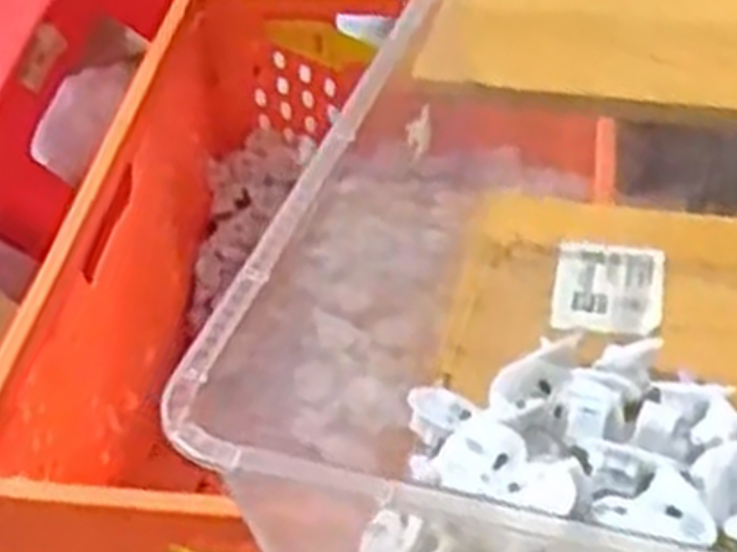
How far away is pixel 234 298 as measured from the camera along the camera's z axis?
435 mm

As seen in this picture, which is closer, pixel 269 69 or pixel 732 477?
pixel 732 477

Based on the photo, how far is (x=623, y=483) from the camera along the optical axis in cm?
53.1

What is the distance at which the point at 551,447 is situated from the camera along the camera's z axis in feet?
1.770

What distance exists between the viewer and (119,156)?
108.5cm

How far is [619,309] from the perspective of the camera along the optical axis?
0.629 meters

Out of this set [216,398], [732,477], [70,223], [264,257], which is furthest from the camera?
[216,398]

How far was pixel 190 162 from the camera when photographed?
1301 millimetres

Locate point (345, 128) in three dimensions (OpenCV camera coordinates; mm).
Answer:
(-8, -53, 501)

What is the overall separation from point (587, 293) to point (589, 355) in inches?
2.53

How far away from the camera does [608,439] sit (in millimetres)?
546

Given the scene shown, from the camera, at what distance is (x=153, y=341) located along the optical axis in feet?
4.075

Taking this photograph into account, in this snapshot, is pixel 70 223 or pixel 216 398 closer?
pixel 70 223

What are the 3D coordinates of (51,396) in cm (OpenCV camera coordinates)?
(-22.5, 8.6, 101.5)

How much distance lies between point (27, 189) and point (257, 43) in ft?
0.827

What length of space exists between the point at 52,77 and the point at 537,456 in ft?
2.546

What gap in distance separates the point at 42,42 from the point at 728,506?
823 millimetres

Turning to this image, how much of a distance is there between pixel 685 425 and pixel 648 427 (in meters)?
0.015

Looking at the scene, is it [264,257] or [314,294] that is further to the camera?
[314,294]

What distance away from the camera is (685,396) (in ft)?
1.845

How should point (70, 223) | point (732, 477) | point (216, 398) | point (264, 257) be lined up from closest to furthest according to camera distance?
1. point (264, 257)
2. point (732, 477)
3. point (70, 223)
4. point (216, 398)

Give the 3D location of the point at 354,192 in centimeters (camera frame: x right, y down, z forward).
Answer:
(-1.4, -8.0, 134.2)

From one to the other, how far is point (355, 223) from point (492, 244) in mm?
676
